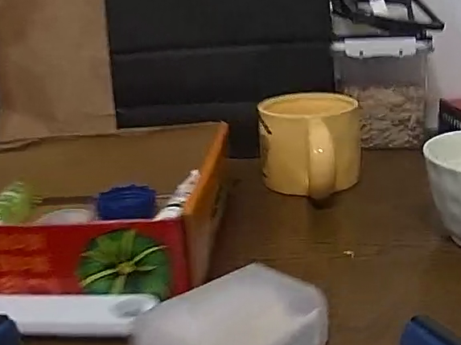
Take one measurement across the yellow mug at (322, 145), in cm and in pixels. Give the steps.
True size ≈ 9.0 cm
Edge pixels: (261, 147), (359, 144)
Apparent size = √((359 - 261)² + (147 - 144)²) = 98 px
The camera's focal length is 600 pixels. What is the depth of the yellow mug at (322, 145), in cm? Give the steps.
Distance from the camera = focal length · true size / apparent size = 600 · 9.0 / 98 = 55.1 cm
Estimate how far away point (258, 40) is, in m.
0.636
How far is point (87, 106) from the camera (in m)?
0.739
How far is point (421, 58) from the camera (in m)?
0.612
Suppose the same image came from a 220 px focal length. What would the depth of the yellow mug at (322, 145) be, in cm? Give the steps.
Distance from the camera = focal length · true size / apparent size = 220 · 9.0 / 98 = 20.2 cm
